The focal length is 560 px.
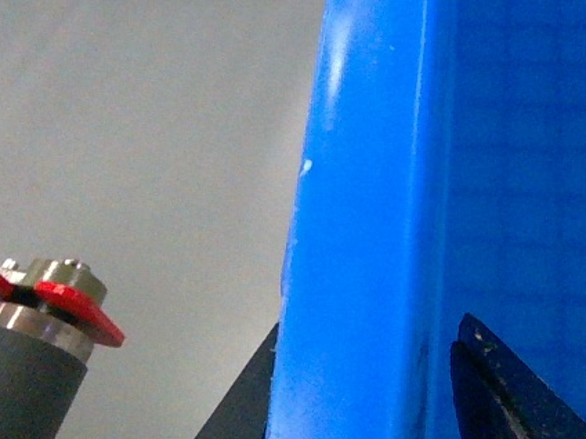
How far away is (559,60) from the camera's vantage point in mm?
233

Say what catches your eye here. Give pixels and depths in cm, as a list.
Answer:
- red plate [6,285]: 42.7 cm

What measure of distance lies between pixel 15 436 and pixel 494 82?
0.337 metres

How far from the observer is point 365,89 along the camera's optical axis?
75 mm

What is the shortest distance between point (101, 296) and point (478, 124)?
313mm

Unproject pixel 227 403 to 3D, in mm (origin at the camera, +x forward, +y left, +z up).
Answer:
(76, 9, -24)

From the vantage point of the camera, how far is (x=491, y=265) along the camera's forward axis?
21.4 cm

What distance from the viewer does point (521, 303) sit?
0.680 ft

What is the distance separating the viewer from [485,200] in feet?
0.732

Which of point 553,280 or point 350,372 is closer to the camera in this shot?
point 350,372

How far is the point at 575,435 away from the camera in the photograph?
0.218 ft

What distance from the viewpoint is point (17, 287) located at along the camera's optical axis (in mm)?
425

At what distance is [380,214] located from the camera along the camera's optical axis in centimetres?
6.8

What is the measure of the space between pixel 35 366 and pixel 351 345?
1.247 ft

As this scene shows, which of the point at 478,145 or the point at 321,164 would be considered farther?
the point at 478,145

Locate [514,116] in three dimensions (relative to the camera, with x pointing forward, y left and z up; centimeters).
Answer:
(23.1, -9.4, 4.4)

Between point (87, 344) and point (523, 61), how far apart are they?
35.9 centimetres

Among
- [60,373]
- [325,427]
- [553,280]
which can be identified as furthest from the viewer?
[60,373]
